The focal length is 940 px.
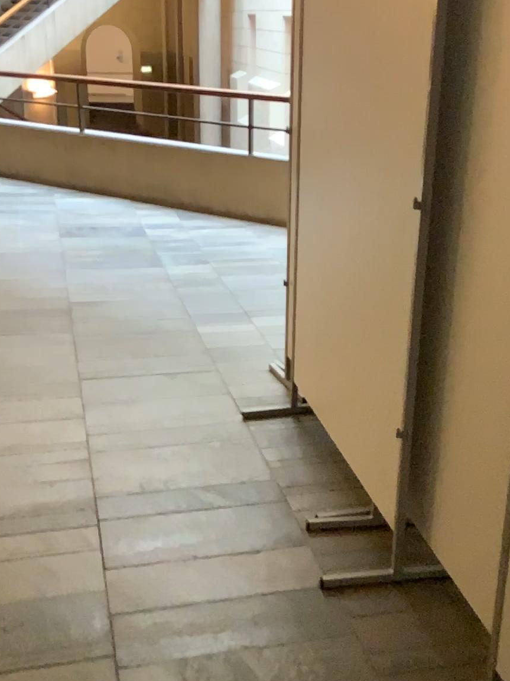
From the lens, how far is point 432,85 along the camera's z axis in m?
2.18

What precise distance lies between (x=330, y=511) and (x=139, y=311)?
2288 millimetres

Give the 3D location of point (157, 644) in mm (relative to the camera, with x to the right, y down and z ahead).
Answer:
(-243, 756, 2310)

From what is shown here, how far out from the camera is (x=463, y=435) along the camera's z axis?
2.23 meters

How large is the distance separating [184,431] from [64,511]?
686 millimetres

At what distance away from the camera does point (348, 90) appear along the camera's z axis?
112 inches

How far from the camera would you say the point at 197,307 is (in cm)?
503

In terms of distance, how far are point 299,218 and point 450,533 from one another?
1.40 m

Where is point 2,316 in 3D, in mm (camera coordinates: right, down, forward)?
(-1271, -118, 4832)

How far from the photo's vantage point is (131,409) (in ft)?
12.2

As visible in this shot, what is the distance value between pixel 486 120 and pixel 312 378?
1454mm

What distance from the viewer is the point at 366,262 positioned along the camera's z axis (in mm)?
2640

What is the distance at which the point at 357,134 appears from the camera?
268 cm

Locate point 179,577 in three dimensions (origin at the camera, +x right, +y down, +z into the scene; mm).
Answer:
(-210, 662, 2597)

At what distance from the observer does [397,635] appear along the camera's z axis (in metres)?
2.34

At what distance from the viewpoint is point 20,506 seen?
298 cm
